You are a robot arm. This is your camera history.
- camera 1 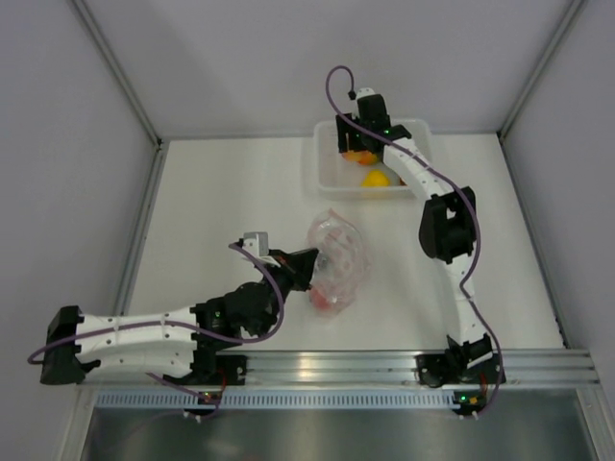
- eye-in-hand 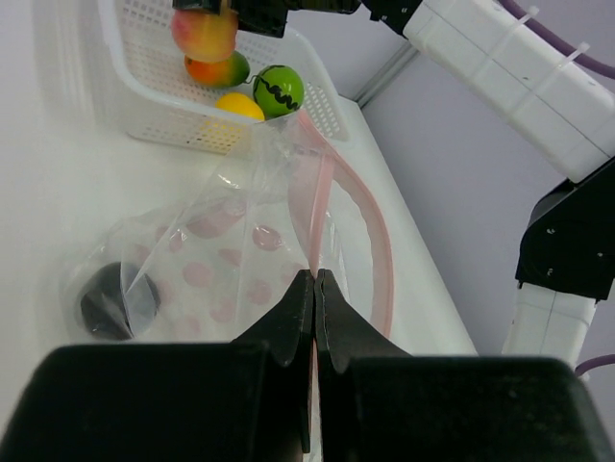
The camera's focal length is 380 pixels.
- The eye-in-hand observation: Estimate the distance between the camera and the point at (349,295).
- about 53.7 cm
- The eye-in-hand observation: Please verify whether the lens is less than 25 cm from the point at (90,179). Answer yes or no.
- no
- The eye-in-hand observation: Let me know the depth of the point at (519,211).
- about 67.4 cm
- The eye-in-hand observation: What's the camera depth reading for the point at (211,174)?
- about 49.6 cm
